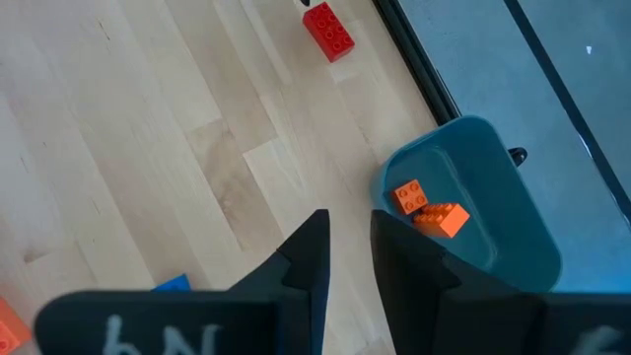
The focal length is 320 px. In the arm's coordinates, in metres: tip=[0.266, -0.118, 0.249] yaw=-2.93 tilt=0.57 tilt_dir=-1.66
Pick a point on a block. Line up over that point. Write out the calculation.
Block: pixel (320, 21)
Going straight down, the gripper lands at: (278, 234)
Offset right in the image ≈ 0.043 m
Offset up in the image ≈ 0.252 m
Image right, in the arm's axes = (cos(yaw), sin(yaw)) = (cos(-2.93), sin(-2.93)) = (-0.978, -0.210)
Image up, in the arm's axes = (-sin(yaw), cos(yaw)) = (0.210, -0.978)
Move = offset right × image right + offset up × image up = 0.043 × (-0.978, -0.210) + 0.252 × (0.210, -0.978) = (0.011, -0.255) m
Target = tip + move = (0.266, -0.118) + (0.011, -0.255) = (0.277, -0.373) m
Distance to move = √(0.011² + (-0.255)²) = 0.255 m
Already lined up (within 0.02 m)? 0.255 ≥ 0.02, so no
